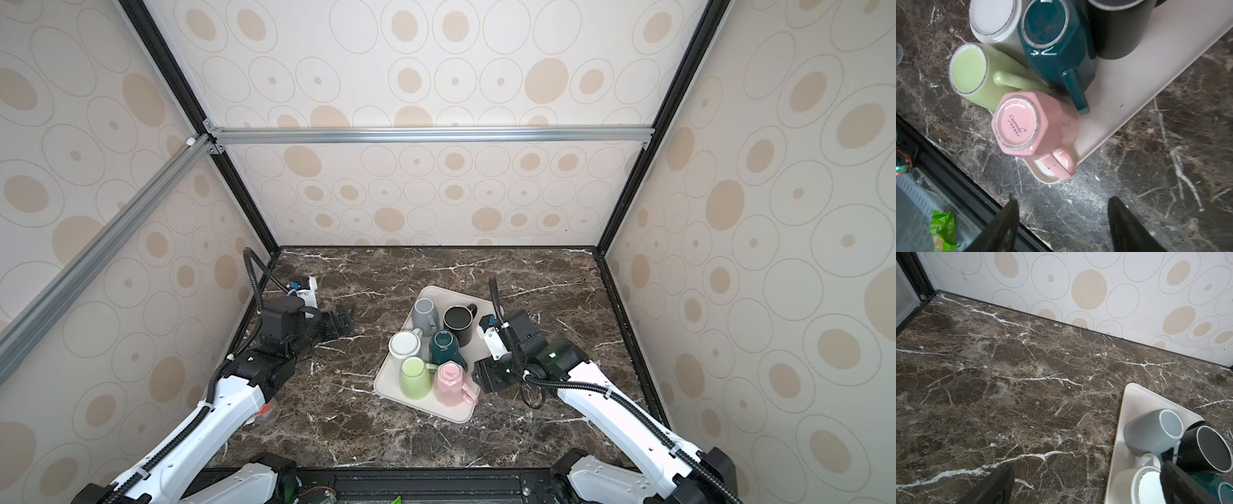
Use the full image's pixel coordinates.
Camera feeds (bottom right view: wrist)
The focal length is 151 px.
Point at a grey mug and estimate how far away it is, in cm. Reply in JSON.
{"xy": [1151, 430], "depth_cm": 27.5}
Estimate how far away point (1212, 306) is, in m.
0.496
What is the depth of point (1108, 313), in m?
0.504
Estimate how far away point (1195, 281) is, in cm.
43.4
